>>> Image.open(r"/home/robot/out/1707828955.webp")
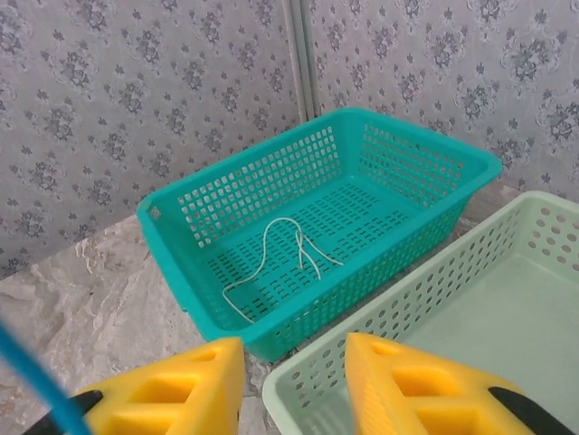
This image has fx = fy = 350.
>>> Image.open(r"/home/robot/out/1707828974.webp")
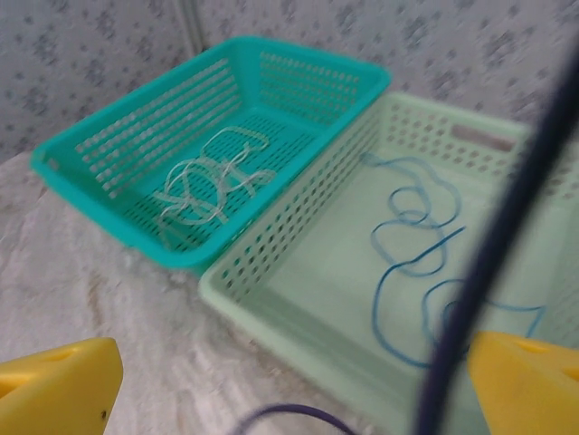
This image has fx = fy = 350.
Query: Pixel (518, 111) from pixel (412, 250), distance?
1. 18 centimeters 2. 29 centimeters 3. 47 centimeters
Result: 2. 29 centimeters
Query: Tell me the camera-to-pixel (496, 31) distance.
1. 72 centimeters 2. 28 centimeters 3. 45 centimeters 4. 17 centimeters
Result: 3. 45 centimeters
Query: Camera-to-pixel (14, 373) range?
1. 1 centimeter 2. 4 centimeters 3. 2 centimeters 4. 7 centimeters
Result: 4. 7 centimeters
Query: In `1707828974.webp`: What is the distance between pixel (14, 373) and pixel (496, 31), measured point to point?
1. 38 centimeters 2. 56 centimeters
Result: 2. 56 centimeters
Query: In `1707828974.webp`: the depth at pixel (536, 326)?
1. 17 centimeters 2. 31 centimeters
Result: 2. 31 centimeters
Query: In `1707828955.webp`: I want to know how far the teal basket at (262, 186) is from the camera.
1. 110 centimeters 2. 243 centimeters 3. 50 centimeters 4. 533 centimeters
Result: 3. 50 centimeters
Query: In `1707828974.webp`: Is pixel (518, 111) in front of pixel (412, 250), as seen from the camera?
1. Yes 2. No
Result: 2. No
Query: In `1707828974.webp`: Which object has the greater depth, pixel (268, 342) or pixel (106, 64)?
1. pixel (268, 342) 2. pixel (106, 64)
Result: 2. pixel (106, 64)
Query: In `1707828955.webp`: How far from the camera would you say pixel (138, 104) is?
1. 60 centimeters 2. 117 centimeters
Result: 1. 60 centimeters
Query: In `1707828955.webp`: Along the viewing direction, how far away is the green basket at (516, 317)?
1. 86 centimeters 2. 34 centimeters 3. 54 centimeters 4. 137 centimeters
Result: 2. 34 centimeters
